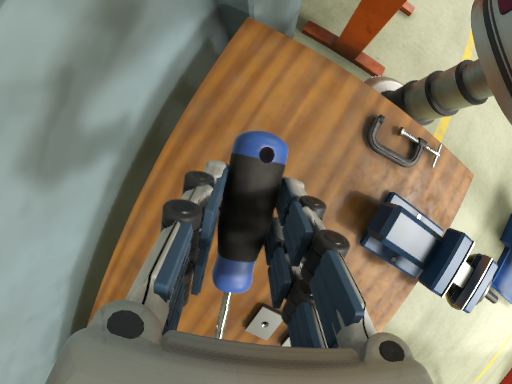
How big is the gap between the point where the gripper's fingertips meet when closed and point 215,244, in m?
0.438

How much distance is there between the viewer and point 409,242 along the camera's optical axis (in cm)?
44.6

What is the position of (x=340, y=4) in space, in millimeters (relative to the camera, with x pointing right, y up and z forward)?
(523, 1161, 1300)

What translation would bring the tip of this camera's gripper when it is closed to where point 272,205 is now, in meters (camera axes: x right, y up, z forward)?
(0.015, 0.008, 0.004)

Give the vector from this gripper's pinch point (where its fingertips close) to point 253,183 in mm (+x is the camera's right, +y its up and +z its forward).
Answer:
(4, 21, -4)

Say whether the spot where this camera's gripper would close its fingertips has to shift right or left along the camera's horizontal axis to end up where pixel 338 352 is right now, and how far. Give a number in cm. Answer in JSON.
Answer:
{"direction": "right", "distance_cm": 2.5}

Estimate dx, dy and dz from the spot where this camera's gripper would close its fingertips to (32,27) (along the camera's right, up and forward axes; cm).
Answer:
(-28.3, 22.8, 5.9)

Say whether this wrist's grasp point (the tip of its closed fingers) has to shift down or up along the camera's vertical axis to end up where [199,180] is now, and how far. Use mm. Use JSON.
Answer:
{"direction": "up", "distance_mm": 21}

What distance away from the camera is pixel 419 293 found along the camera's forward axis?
1455mm

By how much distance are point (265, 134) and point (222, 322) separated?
0.128 meters

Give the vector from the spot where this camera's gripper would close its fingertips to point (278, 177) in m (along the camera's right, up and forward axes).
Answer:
(0.018, 0.024, 0.002)

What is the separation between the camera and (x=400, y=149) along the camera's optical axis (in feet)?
1.764

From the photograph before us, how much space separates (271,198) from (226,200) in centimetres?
2.6

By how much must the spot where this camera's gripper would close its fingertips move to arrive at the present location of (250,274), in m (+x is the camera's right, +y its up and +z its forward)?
(0.002, -0.035, 0.012)

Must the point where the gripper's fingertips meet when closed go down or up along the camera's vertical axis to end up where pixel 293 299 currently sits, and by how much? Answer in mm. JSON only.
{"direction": "down", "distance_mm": 31}

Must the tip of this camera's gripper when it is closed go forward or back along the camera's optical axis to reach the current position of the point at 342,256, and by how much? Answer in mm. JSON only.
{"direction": "back", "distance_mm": 56}

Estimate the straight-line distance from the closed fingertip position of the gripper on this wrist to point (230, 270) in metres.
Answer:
0.033

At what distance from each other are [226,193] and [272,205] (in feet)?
0.089

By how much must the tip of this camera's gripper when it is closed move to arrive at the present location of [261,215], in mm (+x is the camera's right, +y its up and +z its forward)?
(8, 3, 1)

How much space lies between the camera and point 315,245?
0.328ft
